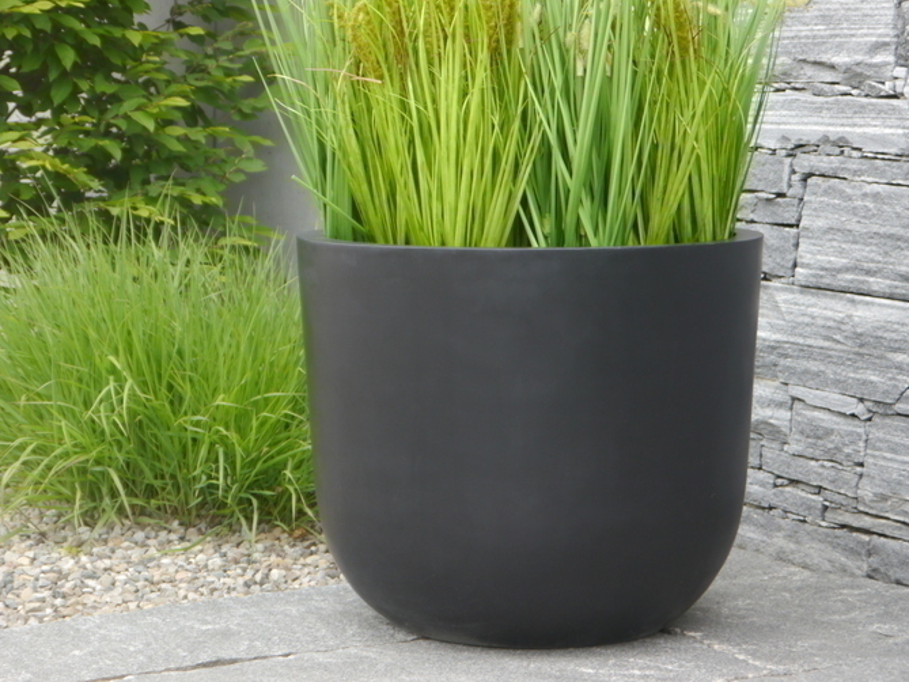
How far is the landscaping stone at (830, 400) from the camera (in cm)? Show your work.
Edges: (787, 388), (872, 413)
True size ~ 13.7 cm
Size in pixels = sqrt((872 - 787)**2 + (413 - 388)**2) = 89 px
Focal length ~ 2630 px
Distance from the camera = focal length * true size / size in pixels = 2630 * 13.7 / 89 = 404.8 cm
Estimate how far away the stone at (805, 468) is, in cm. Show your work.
Edges: (761, 460), (858, 483)
True size ~ 15.7 cm
Size in pixels = sqrt((858 - 761)**2 + (483 - 460)**2) = 100 px
Distance from the camera = focal length * true size / size in pixels = 2630 * 15.7 / 100 = 412.9 cm
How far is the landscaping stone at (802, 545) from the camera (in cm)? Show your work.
Edges: (738, 528), (867, 559)
True size ~ 21.1 cm
Size in pixels = sqrt((867 - 738)**2 + (559 - 528)**2) = 133 px
Distance from the camera = focal length * true size / size in pixels = 2630 * 21.1 / 133 = 417.2 cm
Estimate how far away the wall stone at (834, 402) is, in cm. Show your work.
Edges: (787, 388), (871, 412)
True size ~ 13.5 cm
Size in pixels = sqrt((871 - 787)**2 + (412 - 388)**2) = 87 px
Distance from the camera = focal length * true size / size in pixels = 2630 * 13.5 / 87 = 408.1 cm
